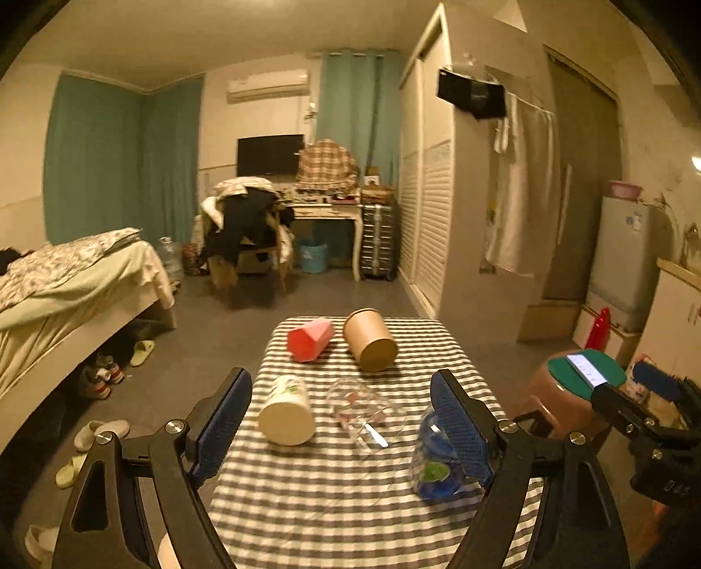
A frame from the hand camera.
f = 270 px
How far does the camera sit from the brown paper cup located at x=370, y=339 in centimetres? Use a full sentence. The z-distance from the camera to the brown paper cup located at x=370, y=339 is 43.5 centimeters.
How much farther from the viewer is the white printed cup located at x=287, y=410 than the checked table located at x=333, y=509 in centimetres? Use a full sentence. The difference in camera distance, the white printed cup located at x=287, y=410 minus the checked table located at x=333, y=509, is 7.3 centimeters.
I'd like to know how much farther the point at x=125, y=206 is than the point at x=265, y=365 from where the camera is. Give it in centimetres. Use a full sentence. Relative to the point at x=265, y=365, the point at x=125, y=206 is further back by 194.5 centimeters.
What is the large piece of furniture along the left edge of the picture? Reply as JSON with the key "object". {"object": "bed"}
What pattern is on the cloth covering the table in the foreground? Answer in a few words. Black and white checks
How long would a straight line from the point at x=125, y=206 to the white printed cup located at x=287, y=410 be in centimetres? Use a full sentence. Taking depth into account, the point at x=125, y=206 and the white printed cup located at x=287, y=410 are 361.4 centimeters apart.
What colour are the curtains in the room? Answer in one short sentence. The curtains are teal.
